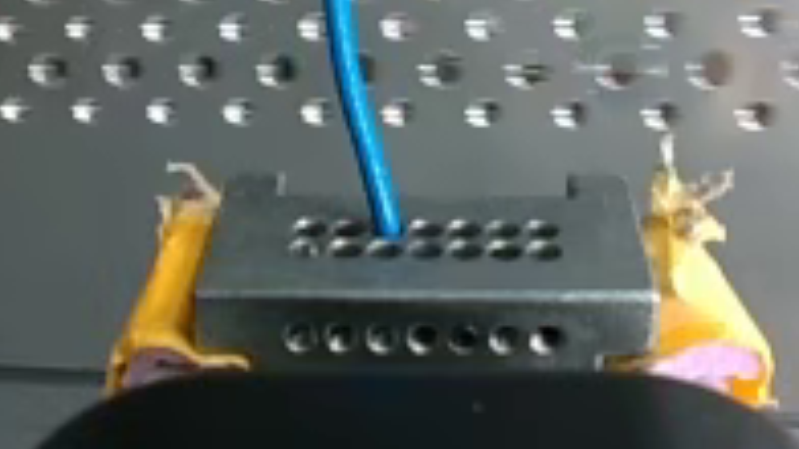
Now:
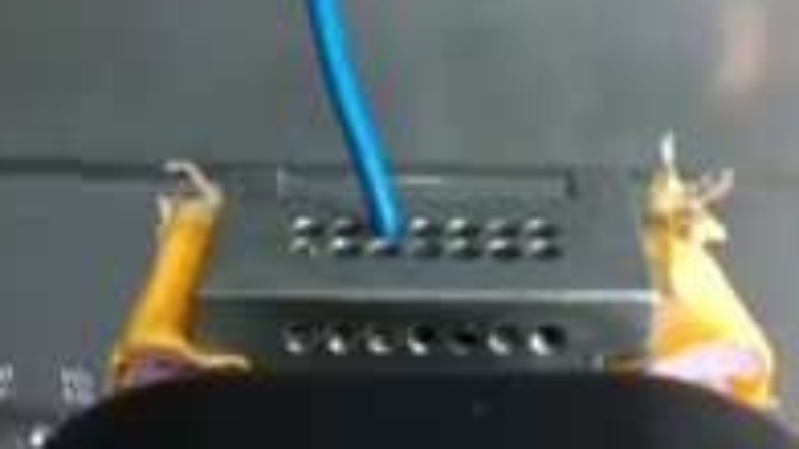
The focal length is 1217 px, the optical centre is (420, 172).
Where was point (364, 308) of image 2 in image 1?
moved
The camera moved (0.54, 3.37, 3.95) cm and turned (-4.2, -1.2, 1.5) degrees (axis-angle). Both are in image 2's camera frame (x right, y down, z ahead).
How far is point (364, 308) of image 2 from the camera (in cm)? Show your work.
Same point in image 1: it moved, so can't triangulate
Estimated depth: about 11.1 cm
